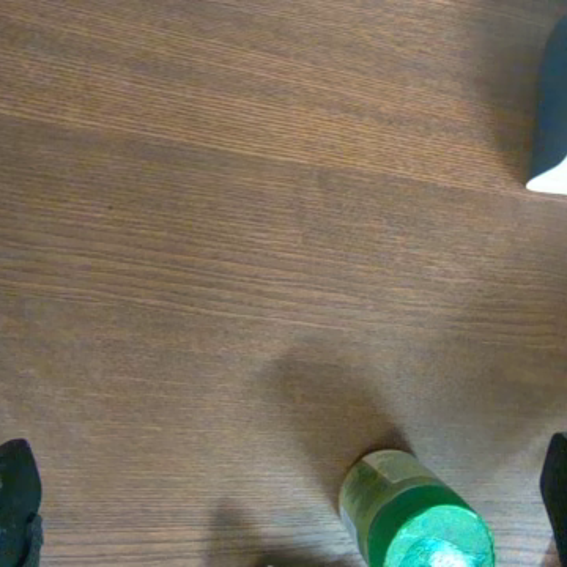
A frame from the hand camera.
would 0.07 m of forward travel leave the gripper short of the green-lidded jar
Yes

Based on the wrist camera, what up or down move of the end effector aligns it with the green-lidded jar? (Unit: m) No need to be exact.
0.16 m down

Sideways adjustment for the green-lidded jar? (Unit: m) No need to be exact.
0.06 m right

